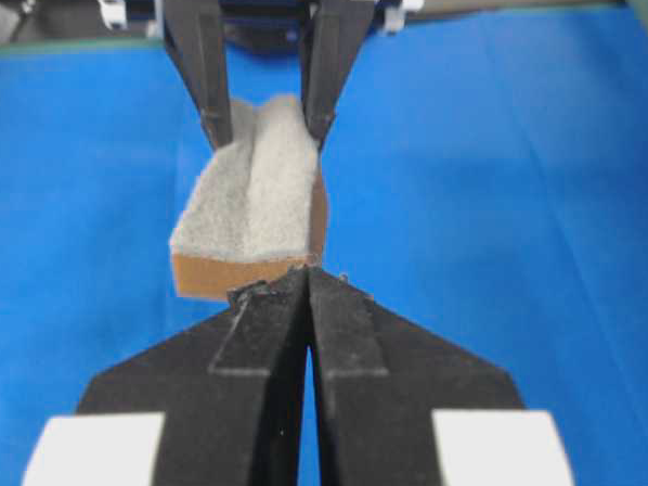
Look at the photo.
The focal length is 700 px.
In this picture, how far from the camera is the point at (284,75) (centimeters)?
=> Roughly 66.8 centimeters.
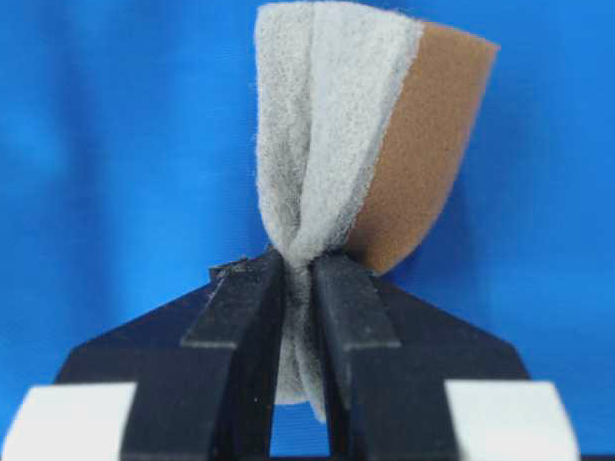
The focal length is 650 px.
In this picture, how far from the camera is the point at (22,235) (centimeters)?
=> Roughly 19.2 centimeters.
